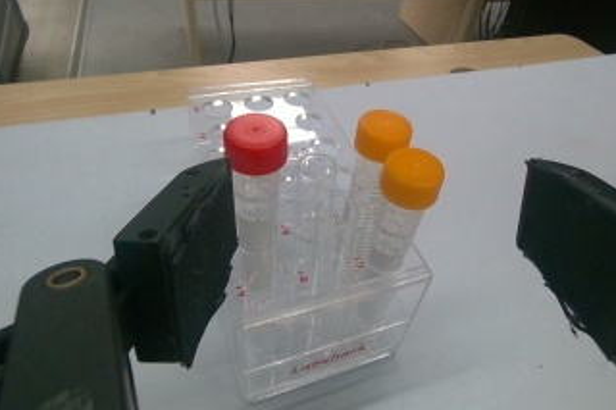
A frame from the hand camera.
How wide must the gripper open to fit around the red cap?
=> about 2.0cm
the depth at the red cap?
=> about 13.6cm
